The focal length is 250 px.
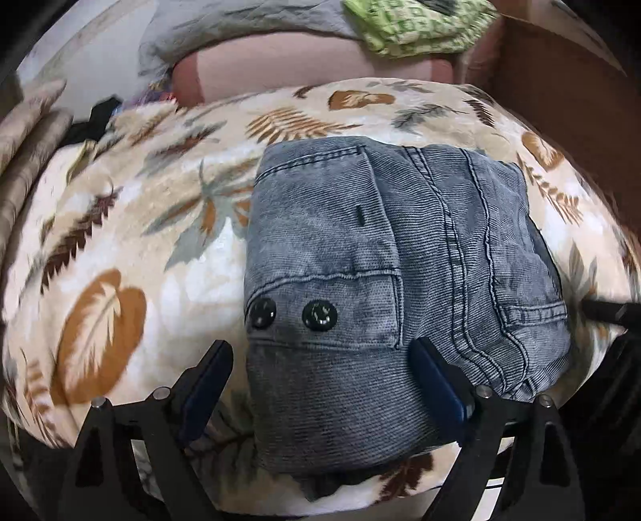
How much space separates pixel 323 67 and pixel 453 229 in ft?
1.952

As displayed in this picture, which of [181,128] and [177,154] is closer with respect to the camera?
[177,154]

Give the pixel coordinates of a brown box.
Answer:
(561, 88)

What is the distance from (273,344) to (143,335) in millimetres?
109

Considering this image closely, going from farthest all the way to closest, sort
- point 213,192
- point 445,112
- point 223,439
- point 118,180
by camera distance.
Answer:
point 445,112, point 118,180, point 213,192, point 223,439

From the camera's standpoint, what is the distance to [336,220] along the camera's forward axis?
119mm

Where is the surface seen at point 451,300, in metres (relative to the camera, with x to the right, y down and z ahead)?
(0.067, 0.013, 0.111)

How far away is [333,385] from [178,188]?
250 mm

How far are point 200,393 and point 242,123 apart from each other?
37.6 cm

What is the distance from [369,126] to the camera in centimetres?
28.2

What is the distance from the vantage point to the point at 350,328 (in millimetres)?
99

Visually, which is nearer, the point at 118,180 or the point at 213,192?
the point at 213,192

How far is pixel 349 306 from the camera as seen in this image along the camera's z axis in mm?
102

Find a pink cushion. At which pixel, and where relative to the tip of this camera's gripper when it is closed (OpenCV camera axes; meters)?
(280, 68), offset (-0.096, -0.543, 0.309)

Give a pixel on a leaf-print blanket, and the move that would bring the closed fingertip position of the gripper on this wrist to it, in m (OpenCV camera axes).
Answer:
[120, 249], offset (-0.194, -0.060, 0.051)

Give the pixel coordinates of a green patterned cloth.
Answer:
(417, 24)

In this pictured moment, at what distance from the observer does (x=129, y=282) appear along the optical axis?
0.521 ft

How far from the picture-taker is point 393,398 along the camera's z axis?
8.7cm

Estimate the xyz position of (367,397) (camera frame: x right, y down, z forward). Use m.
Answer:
(0.019, 0.048, 0.086)

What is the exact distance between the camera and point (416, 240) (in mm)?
115

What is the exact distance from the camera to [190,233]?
0.608 ft
